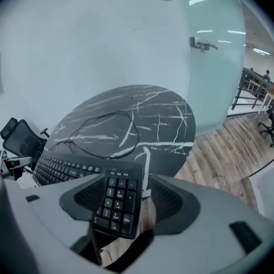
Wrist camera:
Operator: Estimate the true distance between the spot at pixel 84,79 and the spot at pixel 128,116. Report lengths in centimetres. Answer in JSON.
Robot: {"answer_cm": 63.9}
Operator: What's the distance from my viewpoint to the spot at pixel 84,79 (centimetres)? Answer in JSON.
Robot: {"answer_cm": 53.2}
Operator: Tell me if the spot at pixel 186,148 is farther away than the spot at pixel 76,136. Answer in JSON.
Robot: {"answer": false}
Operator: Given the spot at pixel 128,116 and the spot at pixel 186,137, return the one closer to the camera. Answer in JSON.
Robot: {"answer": "spot at pixel 186,137"}
